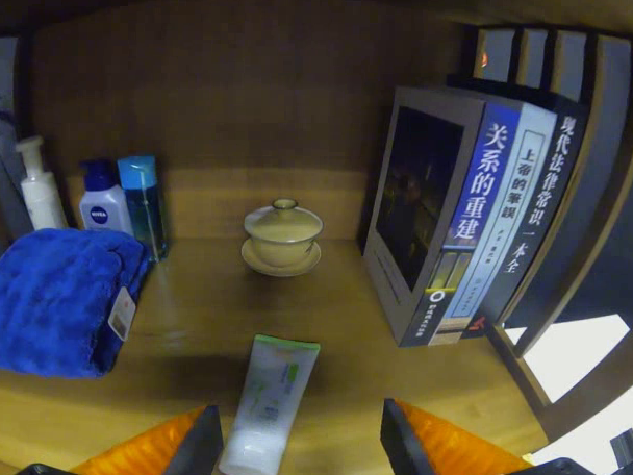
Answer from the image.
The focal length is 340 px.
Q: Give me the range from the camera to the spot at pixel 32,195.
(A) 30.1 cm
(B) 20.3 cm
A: (A) 30.1 cm
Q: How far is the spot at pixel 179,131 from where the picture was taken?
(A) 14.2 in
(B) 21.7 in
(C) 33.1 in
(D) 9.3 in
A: (A) 14.2 in
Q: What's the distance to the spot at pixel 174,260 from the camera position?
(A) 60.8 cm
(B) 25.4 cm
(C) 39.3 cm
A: (C) 39.3 cm
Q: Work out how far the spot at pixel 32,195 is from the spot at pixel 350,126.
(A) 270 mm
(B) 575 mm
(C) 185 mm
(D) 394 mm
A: (D) 394 mm
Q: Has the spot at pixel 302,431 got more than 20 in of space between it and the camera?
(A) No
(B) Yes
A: (A) No
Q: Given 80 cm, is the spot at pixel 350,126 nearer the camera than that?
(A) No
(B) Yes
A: (B) Yes
